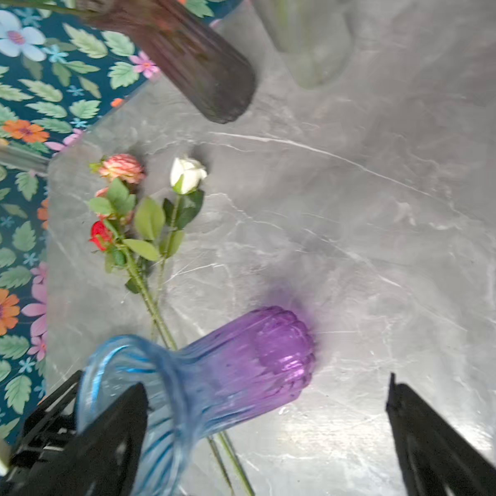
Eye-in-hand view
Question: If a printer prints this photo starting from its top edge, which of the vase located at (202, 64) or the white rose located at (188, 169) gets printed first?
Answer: the vase

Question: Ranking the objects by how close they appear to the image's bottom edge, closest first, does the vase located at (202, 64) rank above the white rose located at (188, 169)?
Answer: no

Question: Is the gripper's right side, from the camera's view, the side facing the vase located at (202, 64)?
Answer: no

